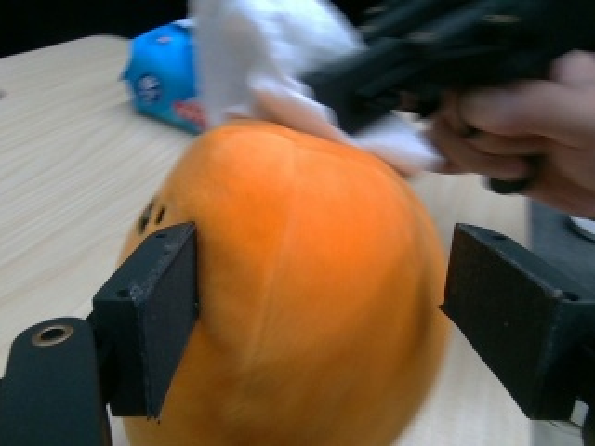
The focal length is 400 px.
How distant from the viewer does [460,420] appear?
186 mm

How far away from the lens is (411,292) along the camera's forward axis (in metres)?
0.097

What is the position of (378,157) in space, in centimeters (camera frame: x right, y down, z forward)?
(2.6, -2.1, 13.1)

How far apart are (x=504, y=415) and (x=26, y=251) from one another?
274 mm

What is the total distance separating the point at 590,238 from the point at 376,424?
156.5 cm

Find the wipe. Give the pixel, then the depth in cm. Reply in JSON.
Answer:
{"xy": [266, 56], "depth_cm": 11.2}

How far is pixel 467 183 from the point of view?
0.356 m

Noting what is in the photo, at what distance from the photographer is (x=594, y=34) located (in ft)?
0.450

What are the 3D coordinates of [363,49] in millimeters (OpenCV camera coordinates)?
(21, -54, 126)

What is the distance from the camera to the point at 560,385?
71 mm

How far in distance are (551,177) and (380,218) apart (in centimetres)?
13.7

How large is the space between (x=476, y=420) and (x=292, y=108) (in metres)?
0.165

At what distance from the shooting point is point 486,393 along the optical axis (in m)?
0.198

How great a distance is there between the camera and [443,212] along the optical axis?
316mm

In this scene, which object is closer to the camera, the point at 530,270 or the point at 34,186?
the point at 530,270

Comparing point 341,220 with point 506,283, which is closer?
point 506,283

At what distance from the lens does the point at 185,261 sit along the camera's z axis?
0.268ft

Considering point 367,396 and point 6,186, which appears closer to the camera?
point 367,396
